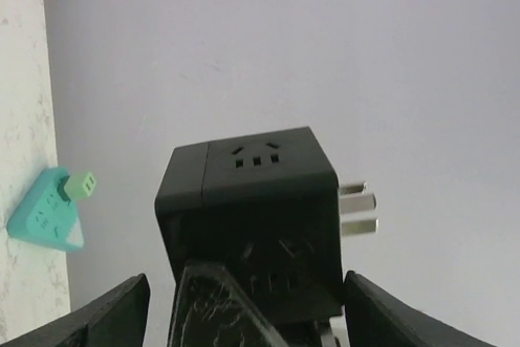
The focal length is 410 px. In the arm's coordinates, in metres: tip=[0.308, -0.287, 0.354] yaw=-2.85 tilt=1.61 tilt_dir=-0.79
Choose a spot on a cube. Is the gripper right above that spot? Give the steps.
Cube: pixel (248, 191)
Spot straight below the gripper: (244, 285)
Gap right in the picture ≈ -0.036 m
Gap up in the picture ≈ -0.007 m (as if seen from straight overhead; perspective puts the point's pixel above the landing spot)
Picture right, in the arm's axes = (cos(yaw), sin(yaw)) = (cos(-2.85), sin(-2.85)) = (-0.958, -0.287)
Picture up, in the arm's axes = (-sin(yaw), cos(yaw)) = (0.287, -0.958)
Move = gap right × picture right + gap up × picture up = -0.036 × (-0.958, -0.287) + (-0.007) × (0.287, -0.958) = (0.032, 0.017) m
New position = tip + move = (0.308, -0.287) + (0.032, 0.017) = (0.340, -0.270) m
Length of the move = √(0.032² + 0.017²) = 0.036 m
Lined up (within 0.02 m)? 0.036 ≥ 0.02, so no
